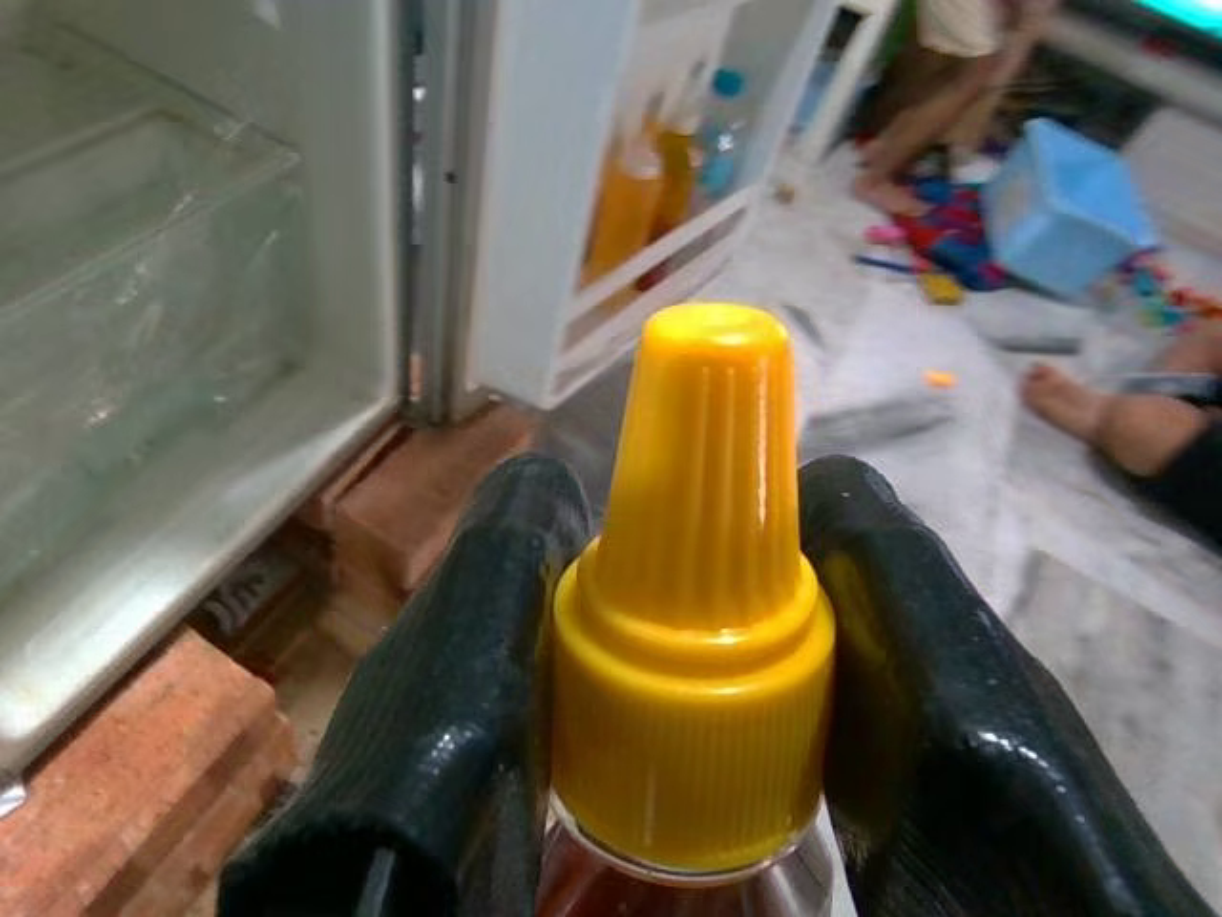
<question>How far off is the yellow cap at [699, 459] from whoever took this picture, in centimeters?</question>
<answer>Roughly 6.4 cm.</answer>
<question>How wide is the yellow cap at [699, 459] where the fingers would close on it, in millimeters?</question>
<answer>Close to 25 mm.</answer>
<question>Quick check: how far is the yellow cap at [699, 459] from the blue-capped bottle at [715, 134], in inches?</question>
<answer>Roughly 28.8 in in a straight line.</answer>
